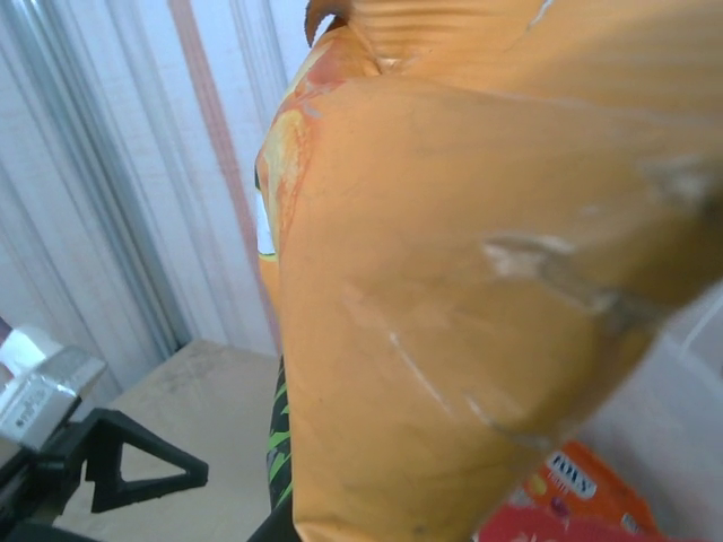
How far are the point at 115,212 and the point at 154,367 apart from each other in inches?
12.94

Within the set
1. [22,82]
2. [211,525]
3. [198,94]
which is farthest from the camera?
[22,82]

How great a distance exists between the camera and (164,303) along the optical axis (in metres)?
0.895

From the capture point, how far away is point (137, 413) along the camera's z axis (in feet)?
2.430

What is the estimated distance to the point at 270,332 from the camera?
78.7 cm

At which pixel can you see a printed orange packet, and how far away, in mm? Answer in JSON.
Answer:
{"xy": [582, 497], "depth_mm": 341}

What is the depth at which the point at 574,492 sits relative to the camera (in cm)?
34.7

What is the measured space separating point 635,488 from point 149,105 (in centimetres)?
75.4

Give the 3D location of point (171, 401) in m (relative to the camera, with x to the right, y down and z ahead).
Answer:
(-0.319, 0.226, 0.752)

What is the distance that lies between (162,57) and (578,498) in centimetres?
70.4

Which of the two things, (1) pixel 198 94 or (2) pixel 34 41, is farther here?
(2) pixel 34 41

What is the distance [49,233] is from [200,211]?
25.4 centimetres

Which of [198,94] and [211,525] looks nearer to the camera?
[211,525]

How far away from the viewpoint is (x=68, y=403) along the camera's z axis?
8.42 inches

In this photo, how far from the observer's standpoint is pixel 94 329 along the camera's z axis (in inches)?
31.71

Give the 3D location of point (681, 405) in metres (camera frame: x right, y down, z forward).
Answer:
(0.221, 0.094, 0.301)

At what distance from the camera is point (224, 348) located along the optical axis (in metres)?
0.869

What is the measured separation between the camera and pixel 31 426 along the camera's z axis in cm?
21.0
